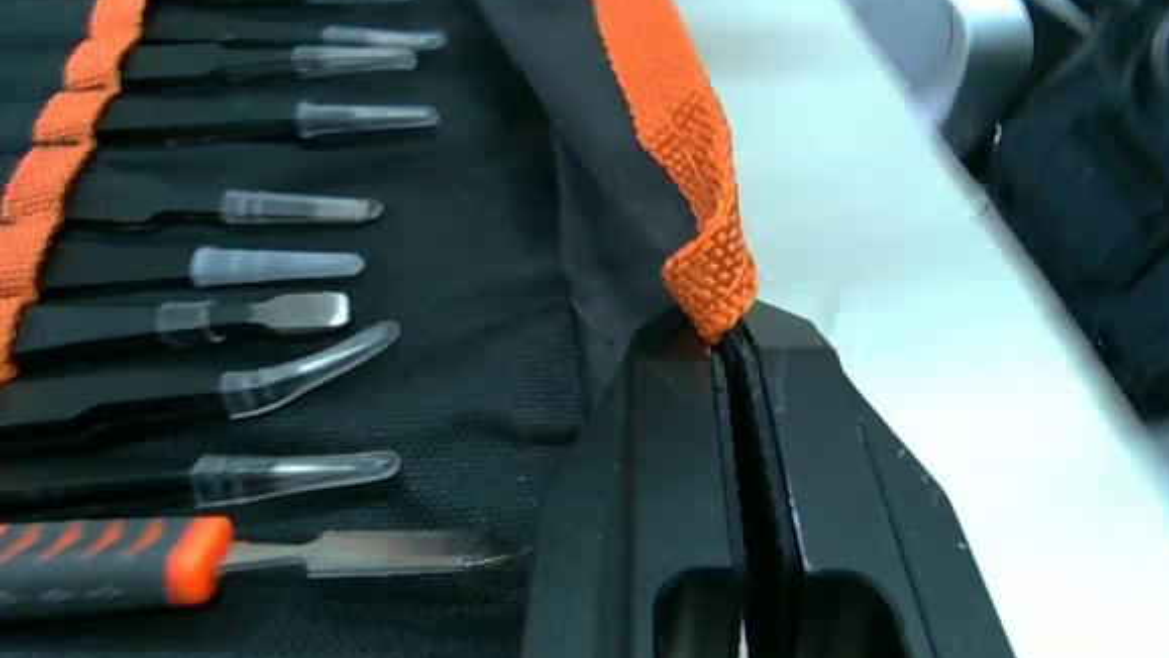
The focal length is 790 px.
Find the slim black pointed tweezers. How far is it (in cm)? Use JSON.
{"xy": [225, 210], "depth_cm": 13.1}
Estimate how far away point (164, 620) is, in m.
0.09
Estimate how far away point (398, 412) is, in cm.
11.2
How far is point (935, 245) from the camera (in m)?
0.14
